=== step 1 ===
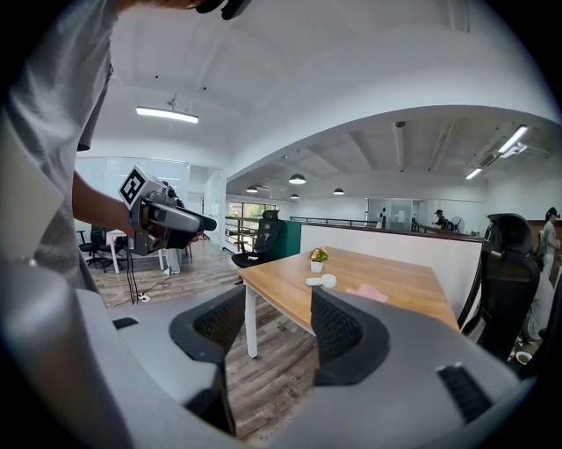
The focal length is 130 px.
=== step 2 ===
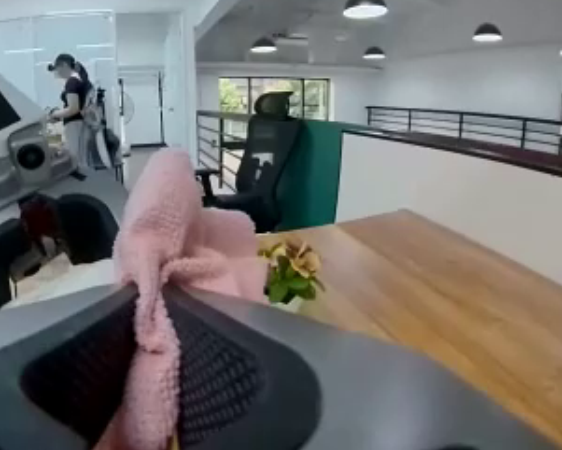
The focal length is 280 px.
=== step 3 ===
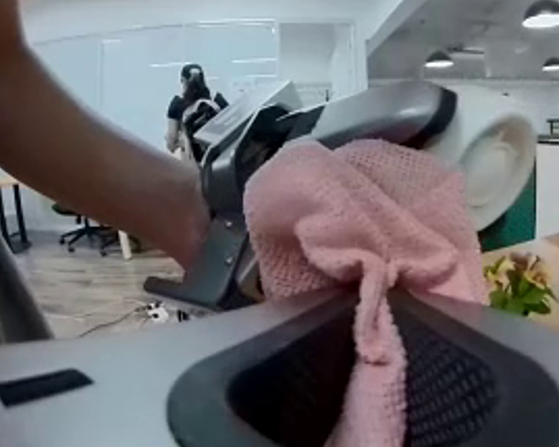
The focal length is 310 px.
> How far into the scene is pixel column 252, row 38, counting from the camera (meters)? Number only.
3.29
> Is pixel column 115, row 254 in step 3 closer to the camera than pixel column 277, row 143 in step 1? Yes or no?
no
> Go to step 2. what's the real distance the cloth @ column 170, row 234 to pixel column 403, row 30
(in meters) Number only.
7.16
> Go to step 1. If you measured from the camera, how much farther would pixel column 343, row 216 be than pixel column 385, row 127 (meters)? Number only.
3.64
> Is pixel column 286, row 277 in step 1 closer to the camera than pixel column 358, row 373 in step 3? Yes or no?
no
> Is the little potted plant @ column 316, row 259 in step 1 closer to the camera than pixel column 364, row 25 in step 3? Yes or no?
yes
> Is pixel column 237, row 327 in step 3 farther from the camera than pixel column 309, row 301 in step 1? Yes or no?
no
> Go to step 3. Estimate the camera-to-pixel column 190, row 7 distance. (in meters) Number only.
3.16
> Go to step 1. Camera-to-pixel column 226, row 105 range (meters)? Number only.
2.27
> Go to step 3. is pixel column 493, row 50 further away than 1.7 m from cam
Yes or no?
yes
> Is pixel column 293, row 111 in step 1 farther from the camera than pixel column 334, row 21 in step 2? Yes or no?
no
